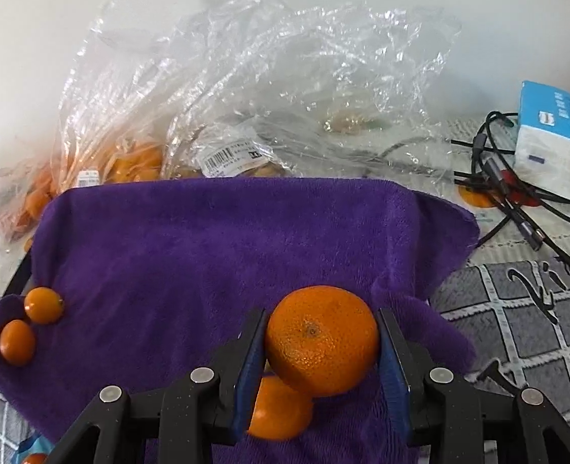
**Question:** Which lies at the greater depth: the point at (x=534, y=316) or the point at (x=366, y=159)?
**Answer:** the point at (x=366, y=159)

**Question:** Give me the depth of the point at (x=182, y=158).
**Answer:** 25.5 cm

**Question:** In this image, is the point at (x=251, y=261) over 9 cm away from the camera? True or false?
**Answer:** true

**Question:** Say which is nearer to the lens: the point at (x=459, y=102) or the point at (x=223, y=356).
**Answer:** the point at (x=223, y=356)

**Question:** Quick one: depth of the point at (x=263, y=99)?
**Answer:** 26.0 cm

